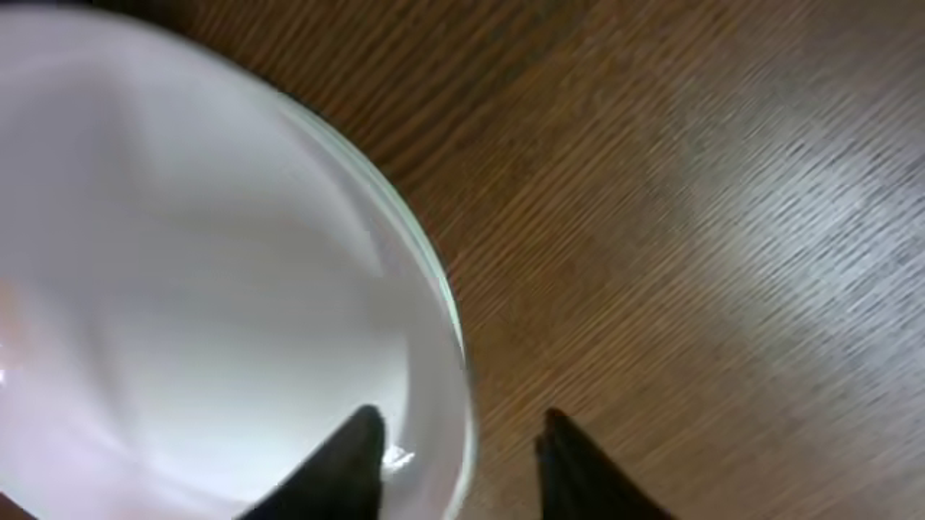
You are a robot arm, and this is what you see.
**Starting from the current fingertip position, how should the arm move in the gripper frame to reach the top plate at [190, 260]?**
left 93 mm / up 3 mm / forward 74 mm

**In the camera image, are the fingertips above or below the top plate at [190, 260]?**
below

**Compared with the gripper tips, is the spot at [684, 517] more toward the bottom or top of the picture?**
bottom

